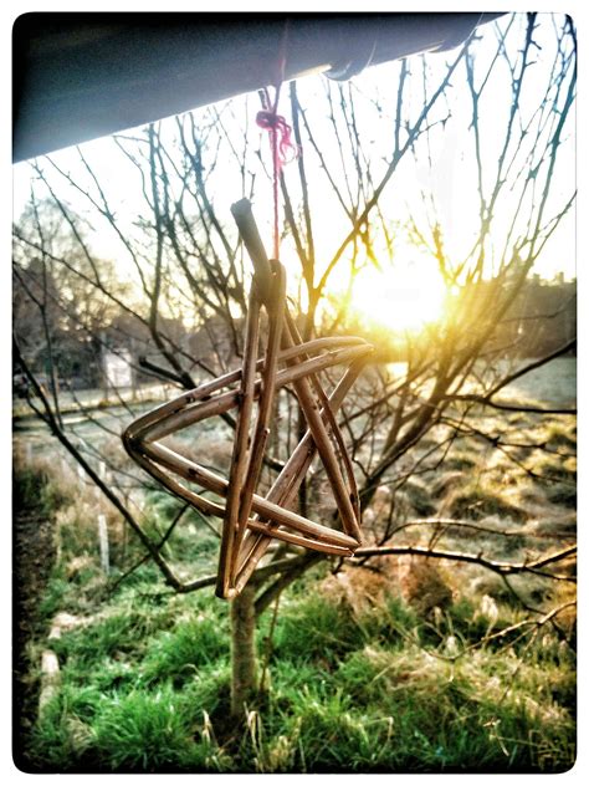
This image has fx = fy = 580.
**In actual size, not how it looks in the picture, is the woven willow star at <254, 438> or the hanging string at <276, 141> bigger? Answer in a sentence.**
Of the woven willow star at <254, 438> and the hanging string at <276, 141>, the bigger one in real life is the woven willow star.

